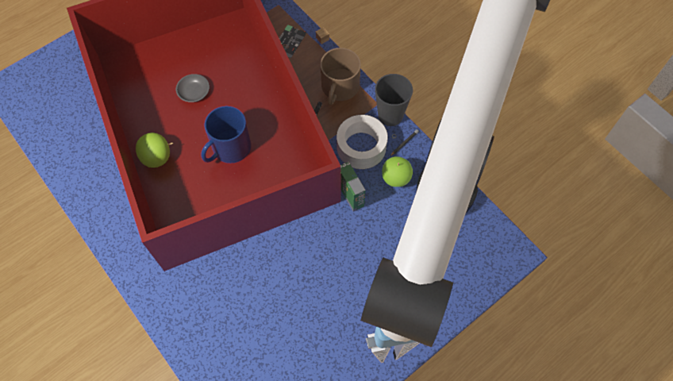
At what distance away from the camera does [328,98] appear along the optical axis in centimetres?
155.9

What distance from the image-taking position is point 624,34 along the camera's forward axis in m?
2.698

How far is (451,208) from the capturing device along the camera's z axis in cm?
92.8

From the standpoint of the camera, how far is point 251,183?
1.462 metres

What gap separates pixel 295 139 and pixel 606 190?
4.593 feet

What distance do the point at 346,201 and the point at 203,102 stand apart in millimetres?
417

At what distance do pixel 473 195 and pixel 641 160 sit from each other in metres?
1.277

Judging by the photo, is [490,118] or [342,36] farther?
[342,36]

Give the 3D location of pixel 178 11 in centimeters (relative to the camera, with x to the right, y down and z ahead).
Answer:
(-37.9, -42.9, 159.1)

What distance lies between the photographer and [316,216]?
143.1cm

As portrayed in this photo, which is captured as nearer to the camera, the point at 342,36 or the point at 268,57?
the point at 268,57

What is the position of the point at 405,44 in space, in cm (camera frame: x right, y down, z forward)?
(28.1, -58.9, 268.3)

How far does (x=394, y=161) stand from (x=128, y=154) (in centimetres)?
57.9

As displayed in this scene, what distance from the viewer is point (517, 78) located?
8.568 feet

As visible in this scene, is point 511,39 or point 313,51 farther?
point 313,51

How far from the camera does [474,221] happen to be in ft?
4.671

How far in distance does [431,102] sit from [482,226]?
1.221 metres

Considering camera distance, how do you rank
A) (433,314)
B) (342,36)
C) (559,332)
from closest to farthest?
(433,314)
(559,332)
(342,36)

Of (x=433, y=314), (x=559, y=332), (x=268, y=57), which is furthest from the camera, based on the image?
(x=559, y=332)

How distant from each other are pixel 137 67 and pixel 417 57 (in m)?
1.349

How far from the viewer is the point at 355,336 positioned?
52.01 inches

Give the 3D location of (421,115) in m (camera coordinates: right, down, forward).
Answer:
(0.324, -0.287, 2.542)

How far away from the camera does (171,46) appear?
1.622 meters
